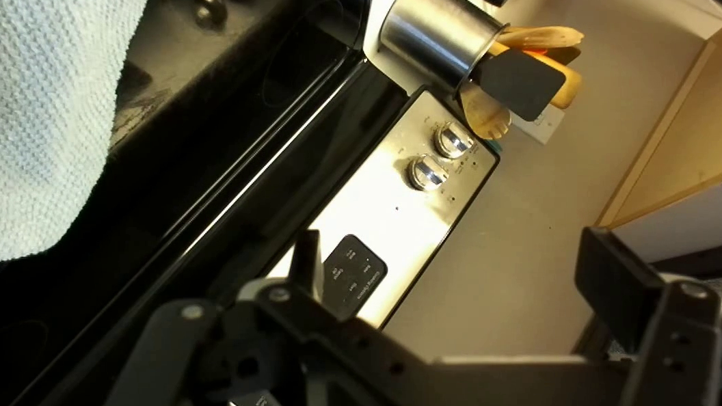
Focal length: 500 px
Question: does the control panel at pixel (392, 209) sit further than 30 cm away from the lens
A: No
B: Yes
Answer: B

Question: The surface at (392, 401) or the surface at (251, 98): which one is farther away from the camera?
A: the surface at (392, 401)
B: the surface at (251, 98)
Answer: B

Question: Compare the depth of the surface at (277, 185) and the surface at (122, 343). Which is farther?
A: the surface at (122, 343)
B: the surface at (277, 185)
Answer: B

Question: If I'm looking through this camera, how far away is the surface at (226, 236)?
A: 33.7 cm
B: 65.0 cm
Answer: B

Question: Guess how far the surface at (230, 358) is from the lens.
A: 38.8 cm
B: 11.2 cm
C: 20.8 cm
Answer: B

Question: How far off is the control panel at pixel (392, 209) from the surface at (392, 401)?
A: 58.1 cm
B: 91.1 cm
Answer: A

